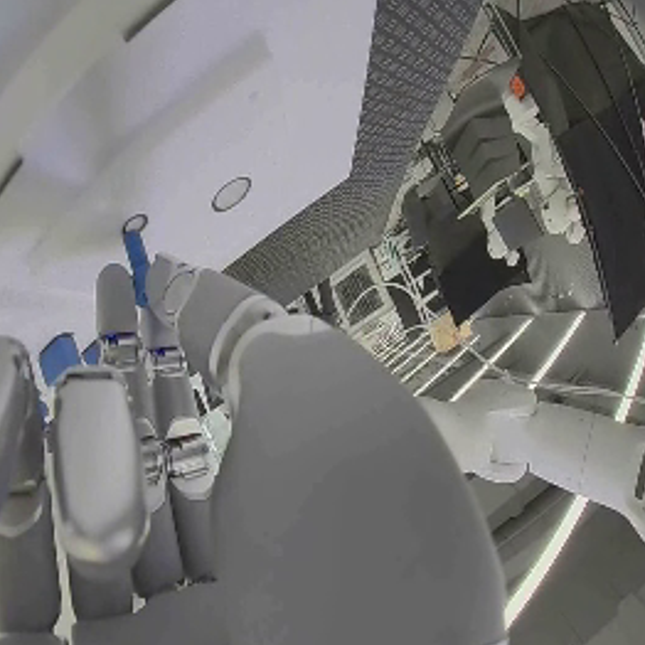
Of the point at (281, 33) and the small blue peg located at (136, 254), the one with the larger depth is the small blue peg located at (136, 254).
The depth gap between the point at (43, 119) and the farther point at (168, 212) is 3.3 in.
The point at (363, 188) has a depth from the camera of 12.7 in.
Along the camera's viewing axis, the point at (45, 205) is 3.1 in out.
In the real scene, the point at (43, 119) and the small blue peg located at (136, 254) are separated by 2.8 in, point to point.
